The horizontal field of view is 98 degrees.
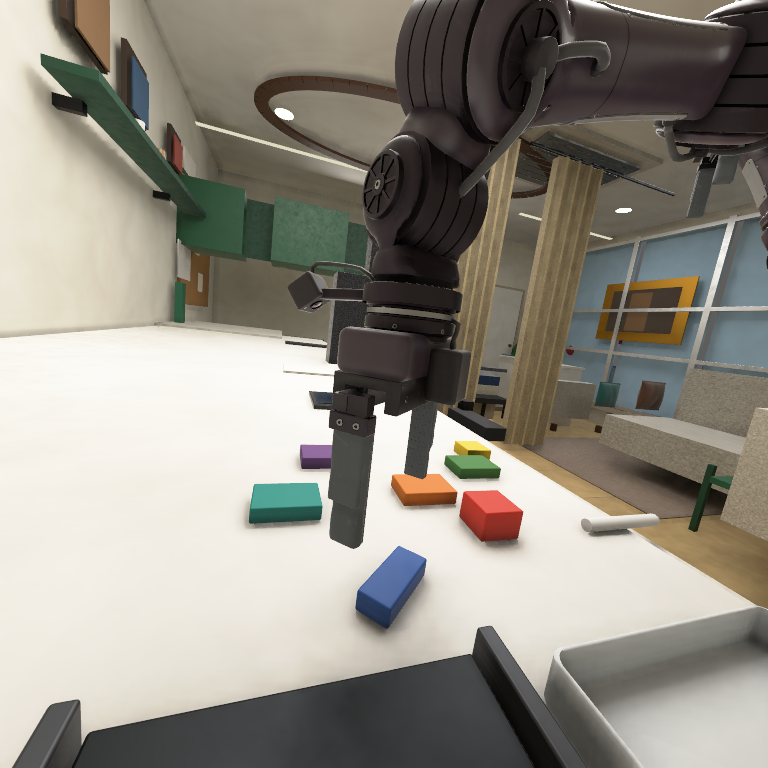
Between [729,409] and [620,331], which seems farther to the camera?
[620,331]

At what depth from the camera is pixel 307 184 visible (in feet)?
16.002

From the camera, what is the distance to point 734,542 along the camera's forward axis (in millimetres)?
2144

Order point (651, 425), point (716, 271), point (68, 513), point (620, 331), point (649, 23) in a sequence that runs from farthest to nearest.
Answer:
point (620, 331)
point (716, 271)
point (651, 425)
point (68, 513)
point (649, 23)

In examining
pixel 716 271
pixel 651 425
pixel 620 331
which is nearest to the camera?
pixel 651 425

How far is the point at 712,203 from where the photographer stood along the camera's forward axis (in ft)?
12.801

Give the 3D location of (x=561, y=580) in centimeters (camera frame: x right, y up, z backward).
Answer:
(17.1, -19.0, -32.0)

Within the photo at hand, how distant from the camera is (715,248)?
4.106 meters

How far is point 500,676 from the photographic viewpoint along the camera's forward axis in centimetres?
19.0

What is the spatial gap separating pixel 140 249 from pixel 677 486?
484.9 centimetres

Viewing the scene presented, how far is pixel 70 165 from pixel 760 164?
99.17 inches

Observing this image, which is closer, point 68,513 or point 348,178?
point 68,513

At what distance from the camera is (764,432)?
137.1cm

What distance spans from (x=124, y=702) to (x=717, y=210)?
6176 millimetres

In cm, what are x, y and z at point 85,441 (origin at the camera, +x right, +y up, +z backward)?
(-43.5, -8.4, -48.3)

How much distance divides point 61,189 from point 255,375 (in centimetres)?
143.2

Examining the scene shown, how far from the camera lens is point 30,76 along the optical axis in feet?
4.331

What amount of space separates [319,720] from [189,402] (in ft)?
2.337

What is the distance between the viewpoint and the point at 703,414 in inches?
132.62

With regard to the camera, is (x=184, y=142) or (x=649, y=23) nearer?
(x=649, y=23)

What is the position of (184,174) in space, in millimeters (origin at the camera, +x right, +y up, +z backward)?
(-1896, 1991, -3147)

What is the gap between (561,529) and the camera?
0.412 m

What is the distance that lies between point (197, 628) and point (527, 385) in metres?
3.547
